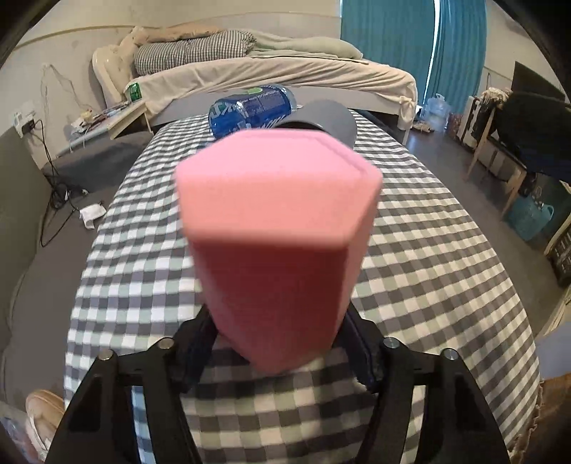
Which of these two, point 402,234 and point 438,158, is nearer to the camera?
point 402,234

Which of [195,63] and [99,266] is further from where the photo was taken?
[195,63]

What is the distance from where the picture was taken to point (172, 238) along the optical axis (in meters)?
0.159

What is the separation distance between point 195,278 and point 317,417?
0.112 meters

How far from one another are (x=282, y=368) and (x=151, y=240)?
5.42 inches

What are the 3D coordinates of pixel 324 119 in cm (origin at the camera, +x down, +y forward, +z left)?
(-9.6, 14.8, -3.7)

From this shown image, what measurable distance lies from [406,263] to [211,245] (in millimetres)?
151

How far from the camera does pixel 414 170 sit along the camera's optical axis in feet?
0.746

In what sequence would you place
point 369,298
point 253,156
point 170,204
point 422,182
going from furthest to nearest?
point 422,182
point 170,204
point 369,298
point 253,156

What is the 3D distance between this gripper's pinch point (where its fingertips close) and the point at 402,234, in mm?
117

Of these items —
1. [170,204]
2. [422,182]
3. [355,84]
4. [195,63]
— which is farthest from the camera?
[355,84]

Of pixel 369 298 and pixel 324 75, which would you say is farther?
pixel 324 75

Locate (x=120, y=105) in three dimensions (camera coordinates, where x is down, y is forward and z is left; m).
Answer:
(-0.743, 0.771, 0.844)

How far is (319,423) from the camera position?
81 millimetres

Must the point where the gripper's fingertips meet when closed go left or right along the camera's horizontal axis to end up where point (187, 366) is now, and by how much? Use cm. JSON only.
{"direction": "left", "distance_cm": 3.2}

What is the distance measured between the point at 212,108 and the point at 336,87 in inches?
50.14

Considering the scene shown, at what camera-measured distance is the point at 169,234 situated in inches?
6.36

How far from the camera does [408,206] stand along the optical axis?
184 mm

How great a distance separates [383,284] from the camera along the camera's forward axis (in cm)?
13.3

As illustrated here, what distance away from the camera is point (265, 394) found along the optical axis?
0.093 m

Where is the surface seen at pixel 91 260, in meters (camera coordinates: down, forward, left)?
(0.014, 0.145, 0.167)

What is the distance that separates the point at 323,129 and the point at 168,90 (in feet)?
4.541

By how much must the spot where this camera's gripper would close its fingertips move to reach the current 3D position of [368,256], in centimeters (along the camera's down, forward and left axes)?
(-2.6, 1.7, -6.5)

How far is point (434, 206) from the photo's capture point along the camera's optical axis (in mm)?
186

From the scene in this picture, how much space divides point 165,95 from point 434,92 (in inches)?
142.70

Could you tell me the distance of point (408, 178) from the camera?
0.705ft

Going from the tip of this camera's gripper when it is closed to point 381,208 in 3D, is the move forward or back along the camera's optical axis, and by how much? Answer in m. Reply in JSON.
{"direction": "forward", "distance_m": 0.050}
